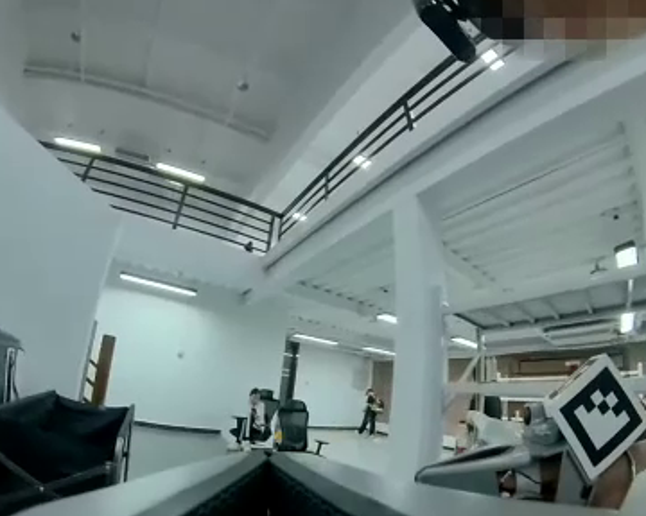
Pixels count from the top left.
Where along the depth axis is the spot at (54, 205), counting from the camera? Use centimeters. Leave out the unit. 127.6
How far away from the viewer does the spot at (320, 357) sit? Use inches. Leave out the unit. 218.5
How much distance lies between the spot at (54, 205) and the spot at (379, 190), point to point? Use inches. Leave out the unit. 91.9
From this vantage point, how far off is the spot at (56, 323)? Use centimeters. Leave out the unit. 107.7
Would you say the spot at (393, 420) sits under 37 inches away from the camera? no
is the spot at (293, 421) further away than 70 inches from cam yes
